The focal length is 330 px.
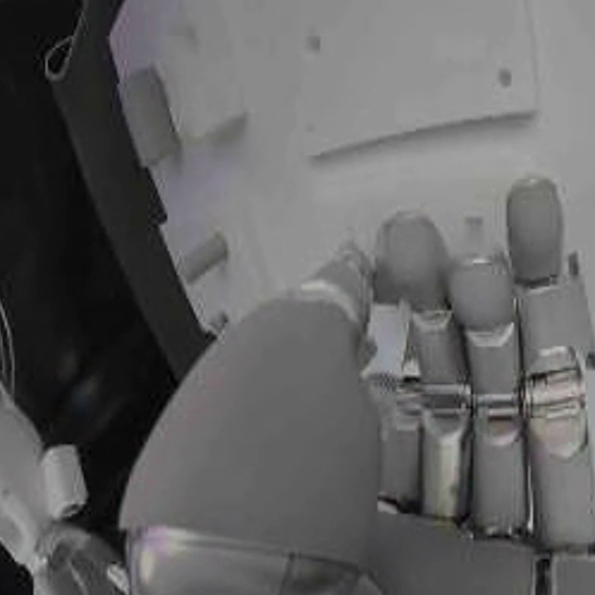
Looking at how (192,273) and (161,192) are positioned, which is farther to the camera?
(161,192)

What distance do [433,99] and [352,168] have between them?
0.176ft

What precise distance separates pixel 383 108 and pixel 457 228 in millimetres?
52

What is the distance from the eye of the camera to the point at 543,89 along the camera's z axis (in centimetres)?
8.6

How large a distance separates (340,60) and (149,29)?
0.597ft

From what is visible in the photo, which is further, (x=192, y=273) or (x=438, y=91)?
(x=192, y=273)

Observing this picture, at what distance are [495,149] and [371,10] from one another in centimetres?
6.8

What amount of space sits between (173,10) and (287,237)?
0.512 feet

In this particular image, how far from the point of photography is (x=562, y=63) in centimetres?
7.7

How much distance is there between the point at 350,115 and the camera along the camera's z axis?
14.1 cm

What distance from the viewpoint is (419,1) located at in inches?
3.89

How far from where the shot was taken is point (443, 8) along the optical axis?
0.309 ft

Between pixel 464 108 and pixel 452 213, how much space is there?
0.120 ft

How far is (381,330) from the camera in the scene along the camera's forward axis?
18.8cm

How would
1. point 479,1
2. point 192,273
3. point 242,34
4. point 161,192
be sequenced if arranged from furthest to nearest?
point 161,192 > point 192,273 > point 242,34 > point 479,1

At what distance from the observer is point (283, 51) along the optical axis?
0.497ft

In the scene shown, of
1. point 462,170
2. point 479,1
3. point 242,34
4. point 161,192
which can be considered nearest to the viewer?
point 479,1

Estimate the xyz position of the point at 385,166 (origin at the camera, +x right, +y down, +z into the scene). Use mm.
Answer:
(40, -50, 146)

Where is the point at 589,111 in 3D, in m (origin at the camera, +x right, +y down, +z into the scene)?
(0.098, -0.056, 0.077)

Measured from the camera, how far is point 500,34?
8.5 centimetres

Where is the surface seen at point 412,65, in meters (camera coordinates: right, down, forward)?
(0.042, -0.075, 0.112)

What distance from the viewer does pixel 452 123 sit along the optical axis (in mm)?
116

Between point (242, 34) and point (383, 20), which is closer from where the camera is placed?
point (383, 20)
